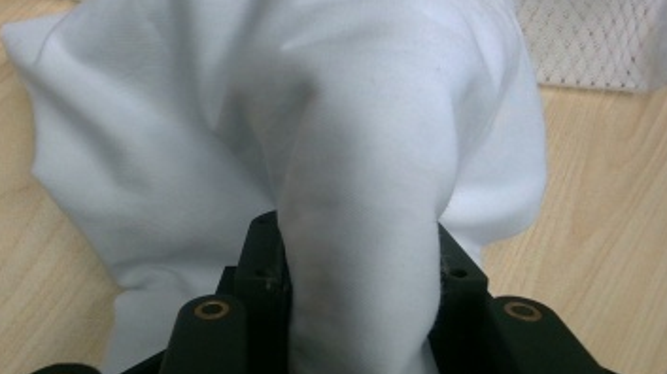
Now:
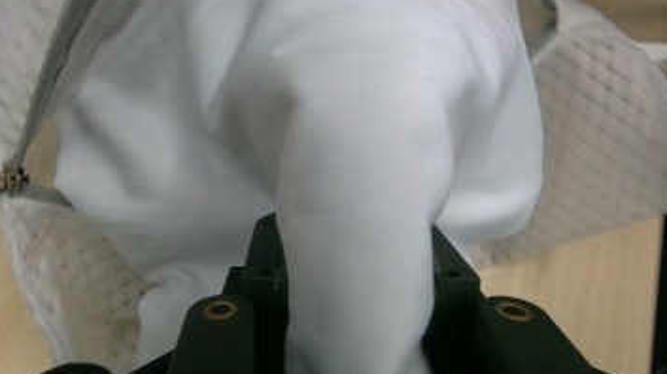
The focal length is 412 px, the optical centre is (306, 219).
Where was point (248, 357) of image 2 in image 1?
on the gripper
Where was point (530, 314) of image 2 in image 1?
on the gripper
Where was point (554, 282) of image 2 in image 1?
out of view
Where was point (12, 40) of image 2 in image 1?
out of view
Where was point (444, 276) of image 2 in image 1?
on the gripper
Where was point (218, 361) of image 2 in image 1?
on the gripper
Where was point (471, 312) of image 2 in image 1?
on the gripper
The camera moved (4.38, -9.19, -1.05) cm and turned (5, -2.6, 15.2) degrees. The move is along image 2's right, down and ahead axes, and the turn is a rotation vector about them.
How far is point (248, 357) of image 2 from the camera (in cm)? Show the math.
In image 1: it moves with the camera, so can't triangulate
Depth by eye ≈ 5.9 cm
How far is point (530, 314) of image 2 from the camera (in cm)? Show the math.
In image 1: it moves with the camera, so can't triangulate
Depth by eye ≈ 7.0 cm
